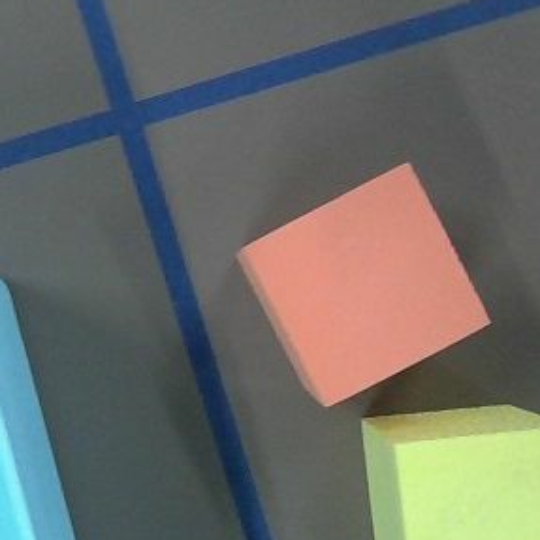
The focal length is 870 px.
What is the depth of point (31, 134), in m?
0.35
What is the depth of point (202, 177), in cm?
34.8
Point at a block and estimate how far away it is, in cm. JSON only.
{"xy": [360, 283], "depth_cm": 29.3}
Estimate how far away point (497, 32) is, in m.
0.35
